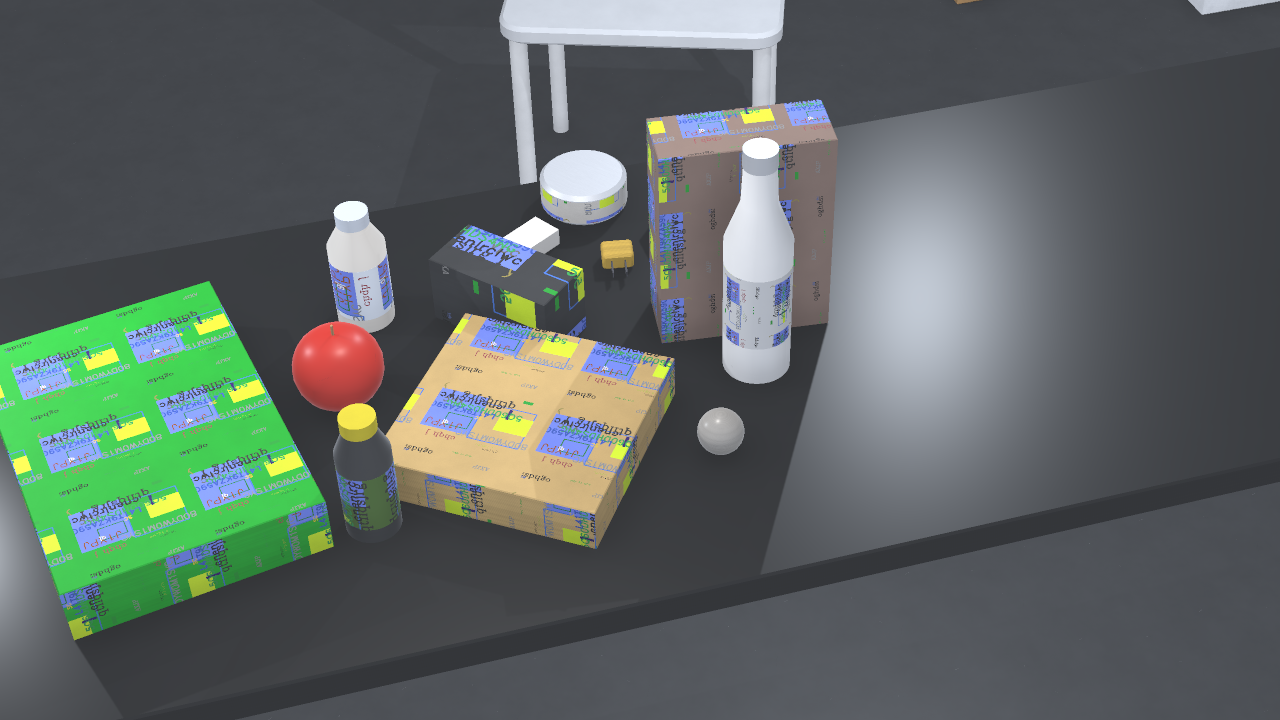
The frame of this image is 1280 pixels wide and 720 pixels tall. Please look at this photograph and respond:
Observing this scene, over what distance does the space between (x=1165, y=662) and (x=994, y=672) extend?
9.09 inches

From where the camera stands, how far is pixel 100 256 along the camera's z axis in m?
3.288

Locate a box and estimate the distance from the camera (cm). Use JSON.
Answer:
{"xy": [506, 284], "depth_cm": 168.8}

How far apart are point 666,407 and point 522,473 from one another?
16.9cm

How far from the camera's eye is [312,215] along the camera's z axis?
3361 millimetres

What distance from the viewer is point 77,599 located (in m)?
1.458

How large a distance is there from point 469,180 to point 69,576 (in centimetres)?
203.1

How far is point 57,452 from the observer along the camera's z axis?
156.4 centimetres

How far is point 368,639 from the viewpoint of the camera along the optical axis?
1.476m

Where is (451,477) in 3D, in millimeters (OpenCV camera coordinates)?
(-152, 95, 1547)

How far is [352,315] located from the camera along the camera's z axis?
1.737 meters

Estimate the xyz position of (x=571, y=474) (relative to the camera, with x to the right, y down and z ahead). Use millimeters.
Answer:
(-55, 93, 1547)

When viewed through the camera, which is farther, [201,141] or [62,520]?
[201,141]

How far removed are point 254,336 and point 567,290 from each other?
0.297m

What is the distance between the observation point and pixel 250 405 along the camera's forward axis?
1.601 m

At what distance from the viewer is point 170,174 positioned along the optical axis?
346.4 centimetres

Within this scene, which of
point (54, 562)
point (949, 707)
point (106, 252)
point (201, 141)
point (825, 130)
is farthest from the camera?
point (201, 141)

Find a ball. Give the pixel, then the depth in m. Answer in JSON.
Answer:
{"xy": [720, 431], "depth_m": 1.592}

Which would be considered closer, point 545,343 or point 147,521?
point 147,521
